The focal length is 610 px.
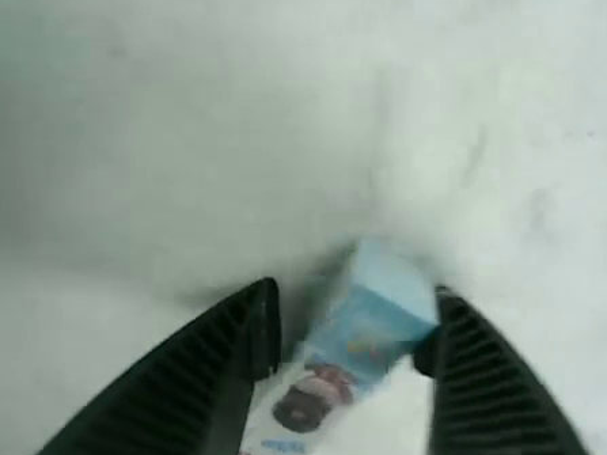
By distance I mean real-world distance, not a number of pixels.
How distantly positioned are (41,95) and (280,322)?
73 millimetres

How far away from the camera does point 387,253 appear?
145mm

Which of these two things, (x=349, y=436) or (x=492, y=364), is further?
(x=349, y=436)

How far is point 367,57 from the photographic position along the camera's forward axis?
126 mm

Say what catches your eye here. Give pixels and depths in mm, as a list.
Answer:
- small blue-and-white eraser (338, 355): 129 mm

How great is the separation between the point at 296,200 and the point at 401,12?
4.6 centimetres

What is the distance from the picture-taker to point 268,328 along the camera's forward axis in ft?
0.427

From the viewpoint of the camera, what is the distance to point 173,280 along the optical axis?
5.97 inches

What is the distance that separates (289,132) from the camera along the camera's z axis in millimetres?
134

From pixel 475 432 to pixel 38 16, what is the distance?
111mm

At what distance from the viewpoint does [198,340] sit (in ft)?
0.378

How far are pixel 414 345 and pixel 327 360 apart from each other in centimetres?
1.9

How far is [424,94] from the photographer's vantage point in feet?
0.426

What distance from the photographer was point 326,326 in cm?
12.6

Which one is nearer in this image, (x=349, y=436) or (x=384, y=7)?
(x=384, y=7)

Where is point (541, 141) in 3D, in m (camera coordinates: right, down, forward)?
(0.052, -0.019, 0.134)

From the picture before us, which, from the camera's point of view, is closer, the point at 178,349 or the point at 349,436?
the point at 178,349

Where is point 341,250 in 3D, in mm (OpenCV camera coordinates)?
(9, 6, 147)
